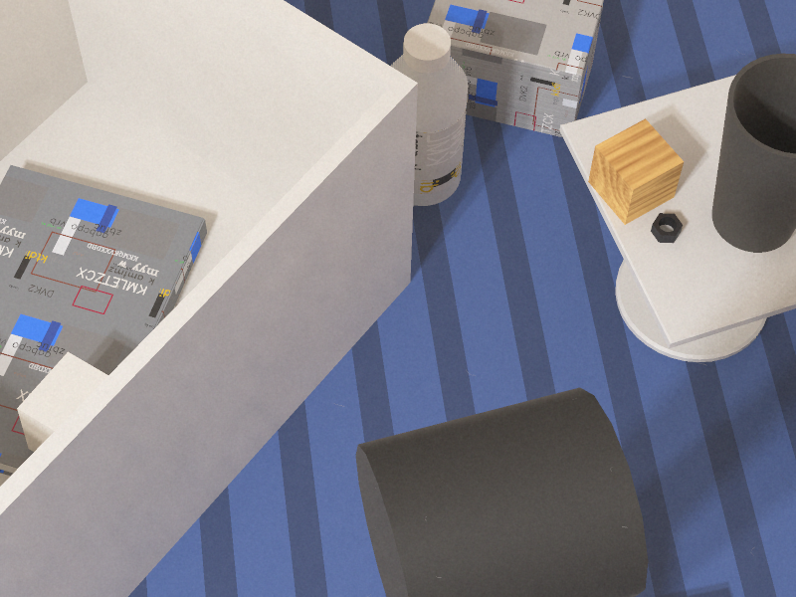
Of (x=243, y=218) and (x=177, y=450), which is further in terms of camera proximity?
(x=243, y=218)

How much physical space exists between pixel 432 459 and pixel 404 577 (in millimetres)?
38

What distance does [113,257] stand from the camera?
1118 mm

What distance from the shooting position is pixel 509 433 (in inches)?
20.17

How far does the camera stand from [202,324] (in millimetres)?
883

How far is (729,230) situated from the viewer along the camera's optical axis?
99.7 centimetres

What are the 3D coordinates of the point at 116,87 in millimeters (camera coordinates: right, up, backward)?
(-201, 152, -1189)

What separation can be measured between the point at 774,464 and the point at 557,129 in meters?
0.289

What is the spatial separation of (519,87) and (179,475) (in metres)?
0.380

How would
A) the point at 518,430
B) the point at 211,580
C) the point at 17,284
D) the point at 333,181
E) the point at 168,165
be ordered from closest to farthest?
the point at 518,430 → the point at 333,181 → the point at 211,580 → the point at 17,284 → the point at 168,165

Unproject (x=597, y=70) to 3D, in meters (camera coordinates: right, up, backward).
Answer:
(0.148, 0.169, -1.231)

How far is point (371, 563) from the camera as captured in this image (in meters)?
1.031

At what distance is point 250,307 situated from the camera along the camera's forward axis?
36.41 inches

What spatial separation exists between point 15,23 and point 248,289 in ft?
1.034

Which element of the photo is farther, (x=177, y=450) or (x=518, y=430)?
(x=177, y=450)

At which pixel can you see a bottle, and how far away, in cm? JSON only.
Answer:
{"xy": [435, 111], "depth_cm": 107.8}

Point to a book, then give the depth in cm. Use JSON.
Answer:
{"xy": [80, 283], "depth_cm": 110.7}

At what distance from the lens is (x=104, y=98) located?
1208 millimetres

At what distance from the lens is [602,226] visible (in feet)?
3.807
